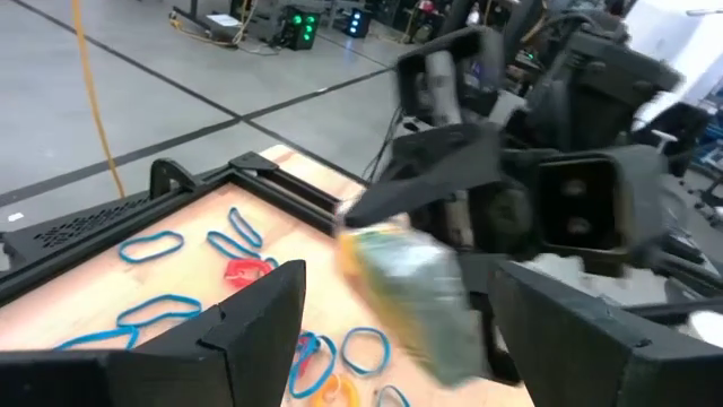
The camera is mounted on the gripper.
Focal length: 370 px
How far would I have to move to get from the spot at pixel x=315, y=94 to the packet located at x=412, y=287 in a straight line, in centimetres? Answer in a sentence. The distance from the spot at pixel x=315, y=94 to the packet located at x=412, y=287 is 355.9 cm.
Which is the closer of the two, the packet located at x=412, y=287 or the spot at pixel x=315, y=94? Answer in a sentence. When the packet located at x=412, y=287 and the spot at pixel x=315, y=94 are compared by distance to the camera, the closer is the packet located at x=412, y=287.
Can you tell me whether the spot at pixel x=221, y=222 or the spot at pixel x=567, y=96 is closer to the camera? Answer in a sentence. When the spot at pixel x=221, y=222 and the spot at pixel x=567, y=96 are compared by distance to the camera, the closer is the spot at pixel x=567, y=96.
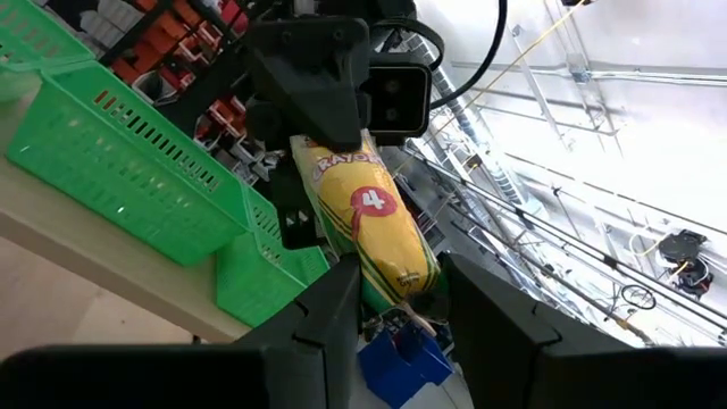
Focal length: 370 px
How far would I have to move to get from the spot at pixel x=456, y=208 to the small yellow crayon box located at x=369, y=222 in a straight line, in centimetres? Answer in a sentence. The distance from the spot at pixel x=456, y=208 to the small yellow crayon box located at x=369, y=222 is 529.5 cm.
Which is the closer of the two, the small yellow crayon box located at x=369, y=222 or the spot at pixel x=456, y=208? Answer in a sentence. When the small yellow crayon box located at x=369, y=222 and the spot at pixel x=456, y=208 are compared by distance to the camera, the closer is the small yellow crayon box located at x=369, y=222.
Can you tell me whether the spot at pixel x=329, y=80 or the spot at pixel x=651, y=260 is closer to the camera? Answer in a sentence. When the spot at pixel x=329, y=80 and the spot at pixel x=651, y=260 are compared by distance to the camera, the closer is the spot at pixel x=329, y=80.
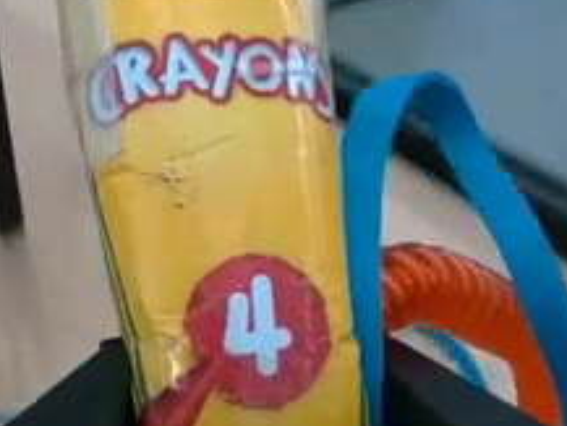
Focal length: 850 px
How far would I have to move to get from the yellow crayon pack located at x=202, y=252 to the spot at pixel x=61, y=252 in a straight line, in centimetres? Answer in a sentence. The distance from the yellow crayon pack located at x=202, y=252 to the spot at pixel x=61, y=252 is 24.3 cm.
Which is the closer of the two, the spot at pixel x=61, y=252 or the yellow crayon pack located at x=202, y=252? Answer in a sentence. When the spot at pixel x=61, y=252 and the yellow crayon pack located at x=202, y=252 are compared by distance to the camera, the closer is the yellow crayon pack located at x=202, y=252.
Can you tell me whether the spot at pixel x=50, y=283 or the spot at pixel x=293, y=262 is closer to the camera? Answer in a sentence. When the spot at pixel x=50, y=283 and the spot at pixel x=293, y=262 are compared by distance to the camera, the closer is the spot at pixel x=293, y=262.
